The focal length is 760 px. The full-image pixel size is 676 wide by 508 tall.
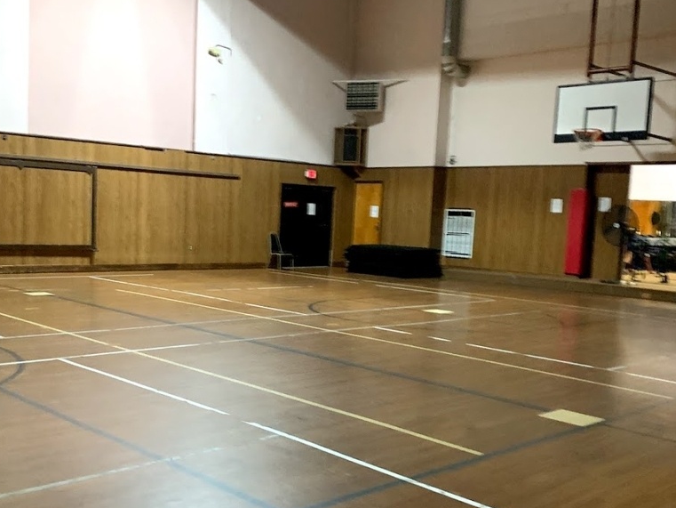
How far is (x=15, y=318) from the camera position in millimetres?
6427

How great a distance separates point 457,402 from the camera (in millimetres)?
4321

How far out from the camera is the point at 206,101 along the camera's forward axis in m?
12.8

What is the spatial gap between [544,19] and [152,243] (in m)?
7.38

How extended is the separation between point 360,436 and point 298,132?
11346 millimetres

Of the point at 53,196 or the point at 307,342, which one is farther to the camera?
the point at 53,196

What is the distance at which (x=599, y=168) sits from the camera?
12499 millimetres

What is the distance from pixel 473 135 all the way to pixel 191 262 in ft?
18.2

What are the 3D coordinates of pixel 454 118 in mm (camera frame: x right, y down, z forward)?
(2127, -2477, 14218)

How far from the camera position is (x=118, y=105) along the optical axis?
11685mm

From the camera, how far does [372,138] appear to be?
15.1m

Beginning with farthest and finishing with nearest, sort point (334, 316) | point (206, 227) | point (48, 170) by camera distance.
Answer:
point (206, 227), point (48, 170), point (334, 316)

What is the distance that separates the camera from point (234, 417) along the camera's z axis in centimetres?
374

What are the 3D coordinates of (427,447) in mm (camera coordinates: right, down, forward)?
(407, 883, 3441)

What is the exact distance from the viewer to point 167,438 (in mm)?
3355

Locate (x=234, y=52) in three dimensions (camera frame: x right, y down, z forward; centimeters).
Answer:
(-181, -349, 1319)

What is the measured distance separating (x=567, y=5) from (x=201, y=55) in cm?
595

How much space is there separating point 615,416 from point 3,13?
377 inches

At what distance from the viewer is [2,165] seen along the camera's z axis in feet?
33.8

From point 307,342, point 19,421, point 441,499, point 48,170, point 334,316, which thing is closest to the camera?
point 441,499

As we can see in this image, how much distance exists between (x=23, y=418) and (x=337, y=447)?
1.52 m

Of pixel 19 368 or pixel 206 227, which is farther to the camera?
pixel 206 227
